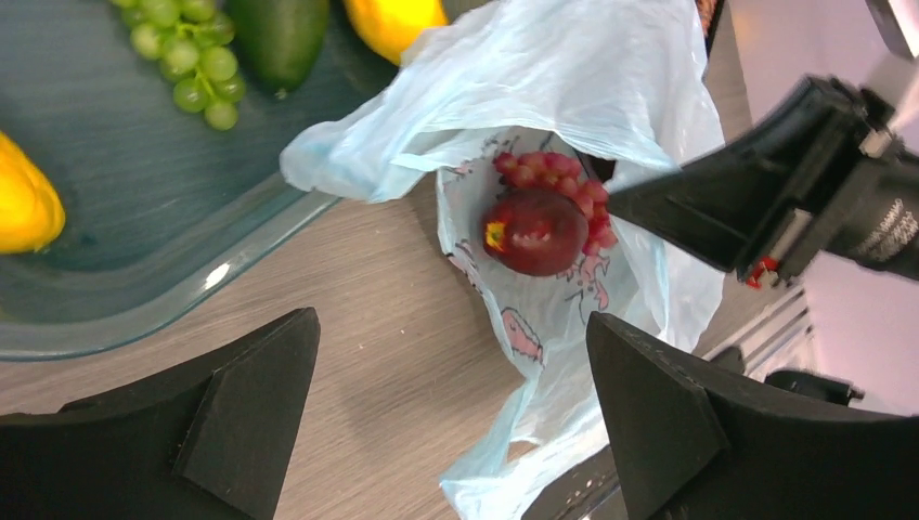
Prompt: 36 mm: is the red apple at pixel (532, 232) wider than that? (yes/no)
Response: yes

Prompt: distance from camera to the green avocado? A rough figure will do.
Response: 278 mm

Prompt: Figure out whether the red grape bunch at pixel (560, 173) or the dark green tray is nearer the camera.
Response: the dark green tray

